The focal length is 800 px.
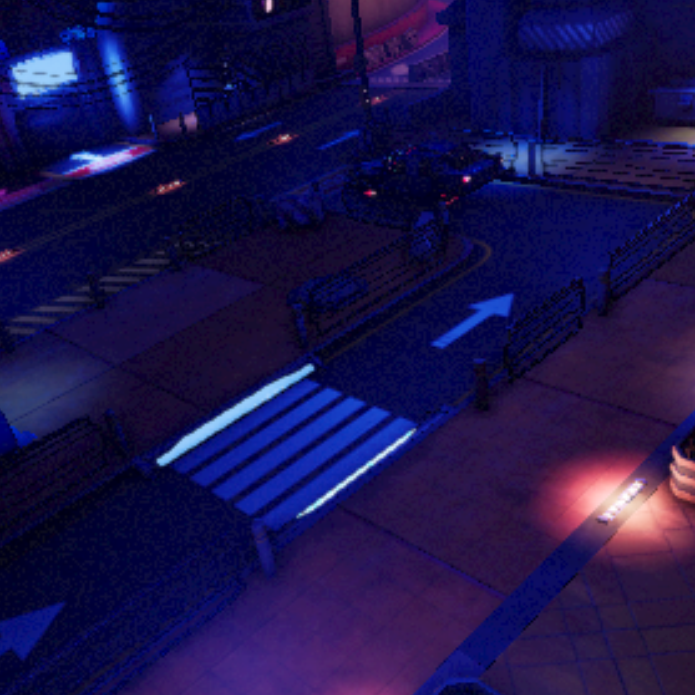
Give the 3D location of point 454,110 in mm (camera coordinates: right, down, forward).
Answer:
(4409, -9785, 34836)

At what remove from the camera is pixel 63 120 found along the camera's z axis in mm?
41325

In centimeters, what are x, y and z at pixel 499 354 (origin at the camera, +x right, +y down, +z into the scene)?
(325, 25, 1753)

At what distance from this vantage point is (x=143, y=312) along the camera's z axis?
861 inches

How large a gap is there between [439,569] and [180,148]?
30.6 m

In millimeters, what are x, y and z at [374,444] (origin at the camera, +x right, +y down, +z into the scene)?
(495, 1937, 15298)

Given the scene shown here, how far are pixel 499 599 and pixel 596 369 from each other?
20.9 feet

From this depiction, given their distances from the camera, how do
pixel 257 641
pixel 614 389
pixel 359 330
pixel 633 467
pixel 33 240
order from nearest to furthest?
pixel 257 641 → pixel 633 467 → pixel 614 389 → pixel 359 330 → pixel 33 240

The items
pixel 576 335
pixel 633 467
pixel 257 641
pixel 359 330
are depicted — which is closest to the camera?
pixel 257 641

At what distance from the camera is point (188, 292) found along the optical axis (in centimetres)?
2259

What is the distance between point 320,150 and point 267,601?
2509cm

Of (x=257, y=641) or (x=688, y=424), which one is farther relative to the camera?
(x=688, y=424)

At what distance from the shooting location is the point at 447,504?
43.4 ft

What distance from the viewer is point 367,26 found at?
48934mm

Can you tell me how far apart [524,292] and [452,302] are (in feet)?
5.75

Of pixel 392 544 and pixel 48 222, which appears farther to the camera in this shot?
pixel 48 222

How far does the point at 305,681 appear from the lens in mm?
10454

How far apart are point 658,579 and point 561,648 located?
189 cm

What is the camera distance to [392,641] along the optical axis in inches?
427

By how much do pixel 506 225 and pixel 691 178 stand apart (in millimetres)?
5542

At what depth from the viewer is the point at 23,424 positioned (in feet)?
57.4

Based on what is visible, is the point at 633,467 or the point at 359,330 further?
the point at 359,330

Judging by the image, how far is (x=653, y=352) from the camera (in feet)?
53.7
